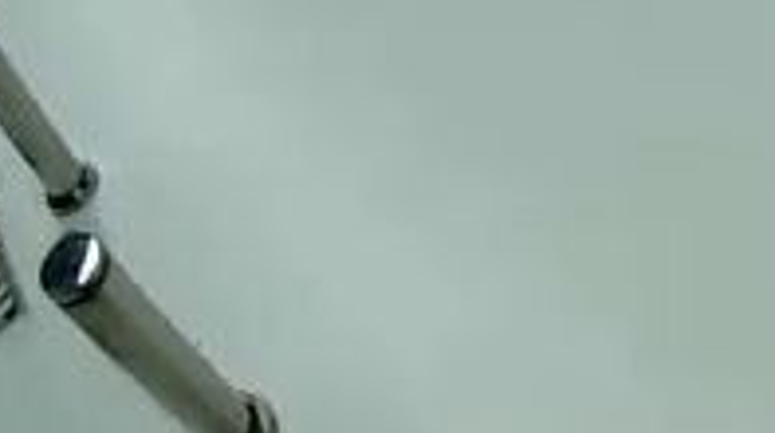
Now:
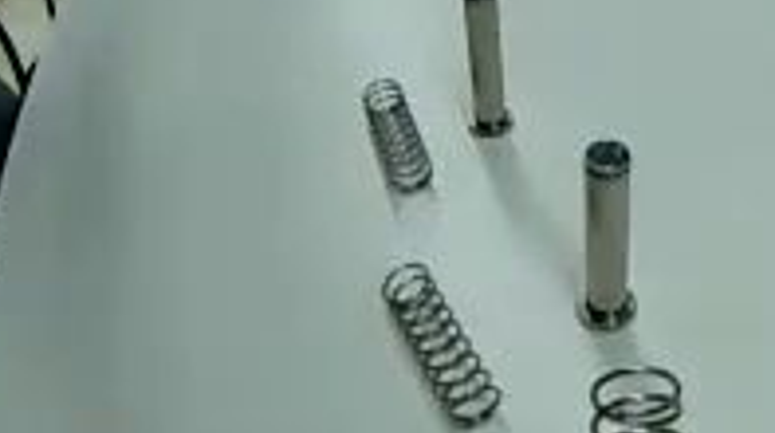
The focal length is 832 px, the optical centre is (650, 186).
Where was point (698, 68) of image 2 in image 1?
[317, 6]
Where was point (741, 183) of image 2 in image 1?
[389, 157]
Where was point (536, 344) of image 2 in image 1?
out of view
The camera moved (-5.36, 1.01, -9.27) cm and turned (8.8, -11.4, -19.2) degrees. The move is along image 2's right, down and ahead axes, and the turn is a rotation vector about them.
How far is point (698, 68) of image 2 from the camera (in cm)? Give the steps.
Same point in image 1: (317, 6)
Lens distortion: too large to triangulate
Depth by eye ≈ 33.7 cm
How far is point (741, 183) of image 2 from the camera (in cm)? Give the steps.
Same point in image 1: (389, 157)
Lens distortion: too large to triangulate
Depth by eye ≈ 28.5 cm
